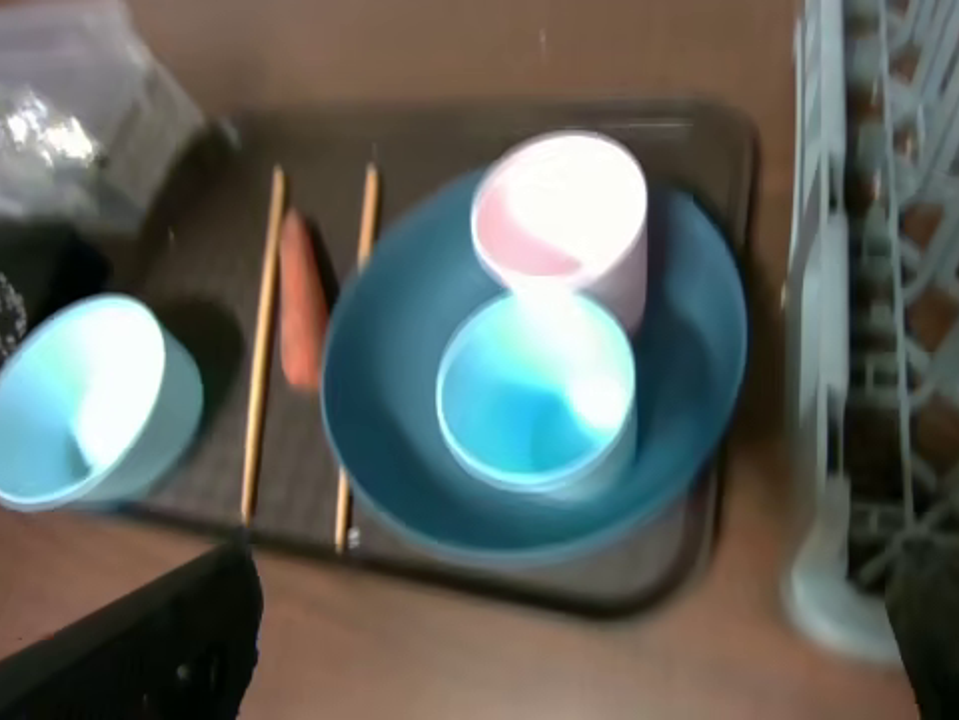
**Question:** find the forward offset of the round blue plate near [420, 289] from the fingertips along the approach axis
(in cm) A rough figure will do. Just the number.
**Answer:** 26

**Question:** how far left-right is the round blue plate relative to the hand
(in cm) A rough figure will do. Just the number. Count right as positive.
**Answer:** -8

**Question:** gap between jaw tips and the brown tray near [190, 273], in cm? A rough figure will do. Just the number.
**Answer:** 43

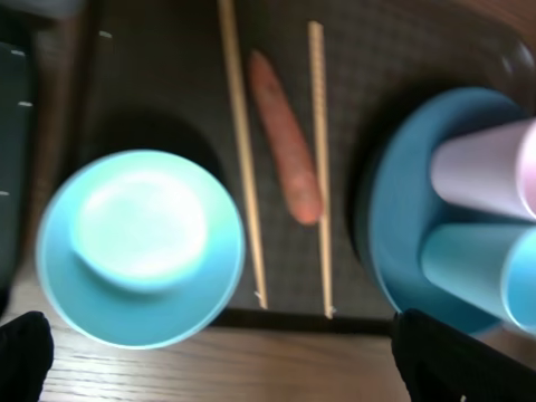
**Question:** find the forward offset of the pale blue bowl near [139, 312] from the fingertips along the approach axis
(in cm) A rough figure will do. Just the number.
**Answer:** 11

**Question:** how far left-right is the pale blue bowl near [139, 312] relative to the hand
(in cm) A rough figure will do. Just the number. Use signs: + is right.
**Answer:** -5

